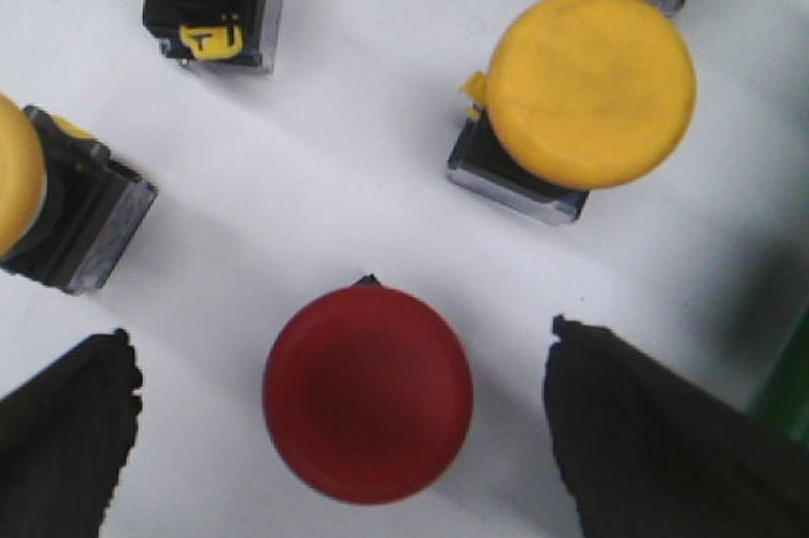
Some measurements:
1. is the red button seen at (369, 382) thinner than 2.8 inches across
yes
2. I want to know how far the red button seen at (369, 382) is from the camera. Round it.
5 inches
